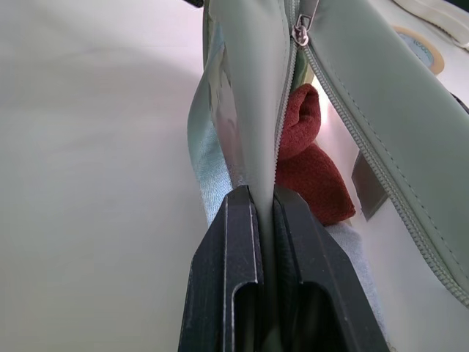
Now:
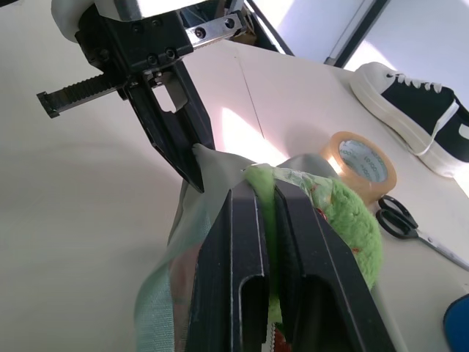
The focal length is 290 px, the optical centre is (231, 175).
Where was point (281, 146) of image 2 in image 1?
hidden
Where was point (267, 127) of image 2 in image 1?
hidden
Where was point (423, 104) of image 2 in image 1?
out of view
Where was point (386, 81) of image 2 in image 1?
out of view
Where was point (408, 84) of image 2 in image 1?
out of view
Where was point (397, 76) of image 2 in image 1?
out of view
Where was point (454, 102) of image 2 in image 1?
out of view
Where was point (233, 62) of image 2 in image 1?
out of view
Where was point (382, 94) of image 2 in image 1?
out of view
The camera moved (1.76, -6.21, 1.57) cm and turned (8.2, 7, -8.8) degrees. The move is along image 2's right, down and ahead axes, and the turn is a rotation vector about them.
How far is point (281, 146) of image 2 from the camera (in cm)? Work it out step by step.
In image 1: hidden, so can't triangulate
Depth by eye ≈ 41.1 cm
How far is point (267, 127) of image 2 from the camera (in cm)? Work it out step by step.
In image 1: hidden, so can't triangulate
Depth by eye ≈ 42.4 cm
